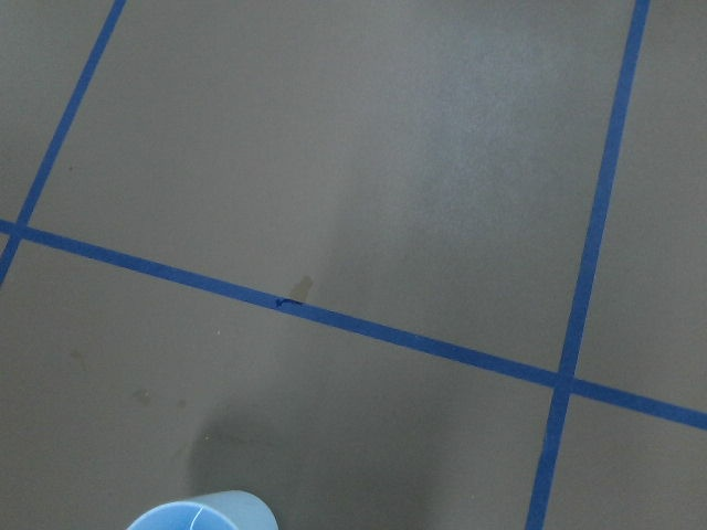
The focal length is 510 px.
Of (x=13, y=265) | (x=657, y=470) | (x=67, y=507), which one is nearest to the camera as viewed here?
(x=657, y=470)

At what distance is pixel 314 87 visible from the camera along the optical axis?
14.89 inches

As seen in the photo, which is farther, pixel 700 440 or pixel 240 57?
pixel 240 57

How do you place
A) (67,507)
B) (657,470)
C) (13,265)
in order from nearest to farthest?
(657,470), (67,507), (13,265)

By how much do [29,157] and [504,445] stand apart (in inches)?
15.76

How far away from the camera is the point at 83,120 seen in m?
0.392

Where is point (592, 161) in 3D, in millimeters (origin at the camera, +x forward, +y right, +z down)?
(345, 162, -69)

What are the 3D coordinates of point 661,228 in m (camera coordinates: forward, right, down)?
(0.331, 0.200, -0.023)

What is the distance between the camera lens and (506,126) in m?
0.357

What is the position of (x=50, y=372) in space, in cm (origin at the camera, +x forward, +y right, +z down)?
(35.2, -21.0, 7.6)

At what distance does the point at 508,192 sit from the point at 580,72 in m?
0.104

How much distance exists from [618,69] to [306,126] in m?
0.224

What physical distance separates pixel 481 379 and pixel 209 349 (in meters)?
0.180

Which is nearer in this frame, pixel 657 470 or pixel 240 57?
pixel 657 470

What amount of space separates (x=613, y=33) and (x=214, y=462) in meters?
0.404

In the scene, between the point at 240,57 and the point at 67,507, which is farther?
the point at 240,57

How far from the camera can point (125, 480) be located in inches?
13.05

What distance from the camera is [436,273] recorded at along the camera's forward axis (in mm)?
340

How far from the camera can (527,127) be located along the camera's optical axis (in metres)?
0.355

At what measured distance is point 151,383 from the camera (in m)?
0.343

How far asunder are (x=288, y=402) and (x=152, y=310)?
0.115 metres

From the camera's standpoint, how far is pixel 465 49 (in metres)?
0.373

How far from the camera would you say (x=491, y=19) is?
1.232ft
